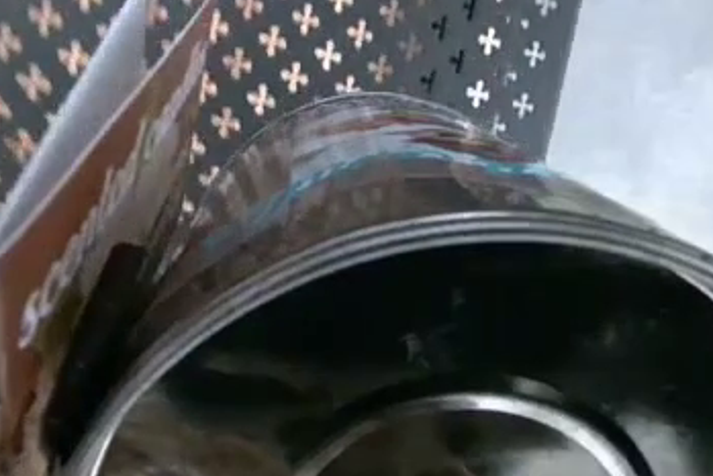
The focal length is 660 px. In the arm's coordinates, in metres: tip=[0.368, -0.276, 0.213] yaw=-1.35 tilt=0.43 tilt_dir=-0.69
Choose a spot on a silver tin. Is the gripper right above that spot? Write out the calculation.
Silver tin: at (499, 381)
Spot straight below the gripper: (409, 309)
Gap right in the image ≈ -0.003 m
Gap up in the image ≈ 0.000 m
Image right, in the arm's axes = (cos(yaw), sin(yaw)) = (cos(-1.35), sin(-1.35)) = (0.219, -0.976)
Image up, in the arm's axes = (-sin(yaw), cos(yaw)) = (0.976, 0.219)
Move = gap right × image right + gap up × image up = -0.003 × (0.219, -0.976) + 0.000 × (0.976, 0.219) = (-0.001, 0.003) m
New position = tip + move = (0.368, -0.276) + (-0.001, 0.003) = (0.367, -0.273) m
Distance to move = √((-0.001)² + 0.003²) = 0.003 m
Lined up (within 0.02 m)? 0.003 < 0.02, so yes
